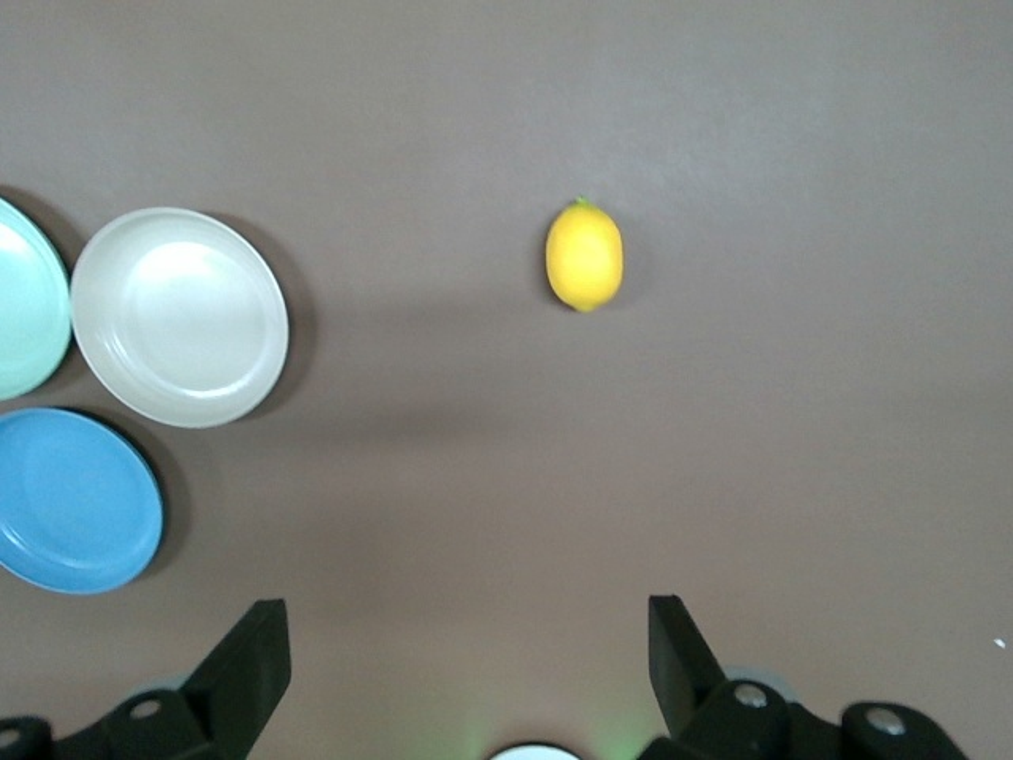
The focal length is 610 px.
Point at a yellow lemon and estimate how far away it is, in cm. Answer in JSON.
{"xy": [583, 257], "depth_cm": 49.4}
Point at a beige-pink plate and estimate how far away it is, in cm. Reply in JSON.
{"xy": [179, 317], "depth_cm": 56.5}
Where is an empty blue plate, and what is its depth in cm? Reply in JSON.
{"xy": [70, 499], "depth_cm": 61.2}
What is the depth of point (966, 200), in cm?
51.7
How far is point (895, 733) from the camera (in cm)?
9.1
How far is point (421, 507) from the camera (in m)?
0.610
